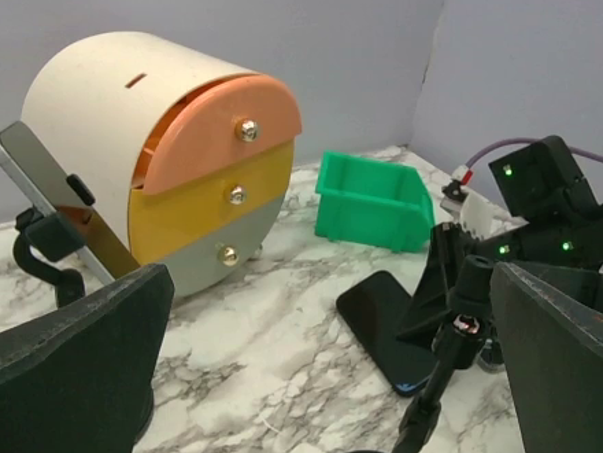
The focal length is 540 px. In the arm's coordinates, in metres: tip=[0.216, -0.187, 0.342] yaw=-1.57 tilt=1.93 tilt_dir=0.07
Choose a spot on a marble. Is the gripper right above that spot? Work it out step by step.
Marble: at (270, 390)
Going straight down, the gripper lands: below the image
Gap right in the image ≈ -0.015 m
Gap up in the image ≈ 0.244 m
Image right, in the arm's axes = (cos(yaw), sin(yaw)) = (cos(-1.57), sin(-1.57)) = (0.001, -1.000)
Image up, in the arm's axes = (-sin(yaw), cos(yaw)) = (1.000, 0.001)
Move = gap right · image right + gap up · image up = -0.015 · (0.001, -1.000) + 0.244 · (1.000, 0.001) = (0.244, 0.015) m
New position = tip + move = (0.216, -0.187) + (0.244, 0.015) = (0.460, -0.172) m
Length of the move = √(0.244² + 0.015²) = 0.244 m
Lined up (within 0.02 m)? 0.244 ≥ 0.02, so no
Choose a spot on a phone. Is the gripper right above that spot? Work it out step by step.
Phone: at (54, 191)
Going straight down, the gripper lands: below the image
Gap right in the image ≈ -0.165 m
Gap up in the image ≈ 0.173 m
Image right, in the arm's axes = (cos(yaw), sin(yaw)) = (cos(-1.57), sin(-1.57)) = (0.001, -1.000)
Image up, in the arm's axes = (-sin(yaw), cos(yaw)) = (1.000, 0.001)
Move = gap right · image right + gap up · image up = -0.165 · (0.001, -1.000) + 0.173 · (1.000, 0.001) = (0.173, 0.165) m
New position = tip + move = (0.216, -0.187) + (0.173, 0.165) = (0.389, -0.022) m
Length of the move = √(0.173² + 0.165²) = 0.239 m
Lined up (within 0.02 m)? 0.239 ≥ 0.02, so no
